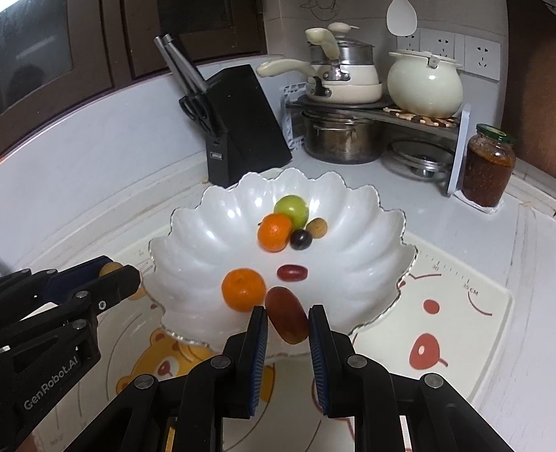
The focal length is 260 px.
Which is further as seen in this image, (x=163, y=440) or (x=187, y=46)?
(x=187, y=46)

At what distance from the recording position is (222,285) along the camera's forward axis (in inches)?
9.94

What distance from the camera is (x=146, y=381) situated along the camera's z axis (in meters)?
0.06

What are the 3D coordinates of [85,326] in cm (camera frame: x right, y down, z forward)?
(-7.8, 3.8, 7.5)

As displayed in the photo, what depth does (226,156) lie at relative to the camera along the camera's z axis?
0.45 metres

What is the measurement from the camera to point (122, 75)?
39.1 cm

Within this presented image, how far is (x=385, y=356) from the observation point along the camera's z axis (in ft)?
0.67

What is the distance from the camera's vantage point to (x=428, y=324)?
0.726 ft

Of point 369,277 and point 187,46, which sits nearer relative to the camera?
point 369,277

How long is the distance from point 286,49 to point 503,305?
695mm

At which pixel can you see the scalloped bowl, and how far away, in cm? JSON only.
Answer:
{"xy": [201, 226], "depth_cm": 33.8}

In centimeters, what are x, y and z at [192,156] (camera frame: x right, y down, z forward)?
(-18.6, -15.2, 52.4)

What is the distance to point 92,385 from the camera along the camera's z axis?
0.19m

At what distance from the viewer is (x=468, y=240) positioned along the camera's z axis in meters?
0.31

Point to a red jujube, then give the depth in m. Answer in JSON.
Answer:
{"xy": [286, 319], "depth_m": 0.117}

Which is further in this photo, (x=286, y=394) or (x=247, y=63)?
(x=247, y=63)

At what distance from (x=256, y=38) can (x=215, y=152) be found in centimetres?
37.1

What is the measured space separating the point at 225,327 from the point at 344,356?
18.6 centimetres

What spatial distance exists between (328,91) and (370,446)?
0.54 m
